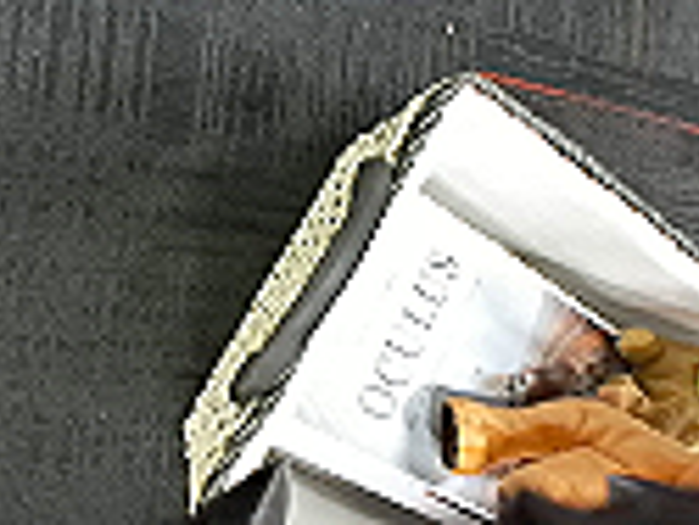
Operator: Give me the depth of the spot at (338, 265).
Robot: 8.1 in.
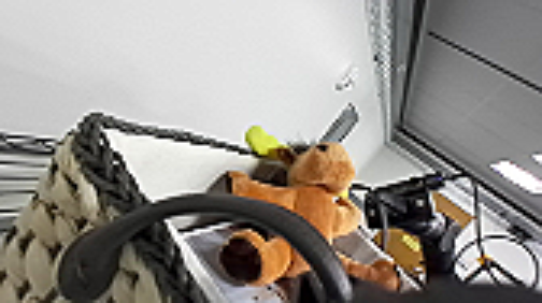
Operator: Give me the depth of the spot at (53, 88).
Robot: 17.5 in.
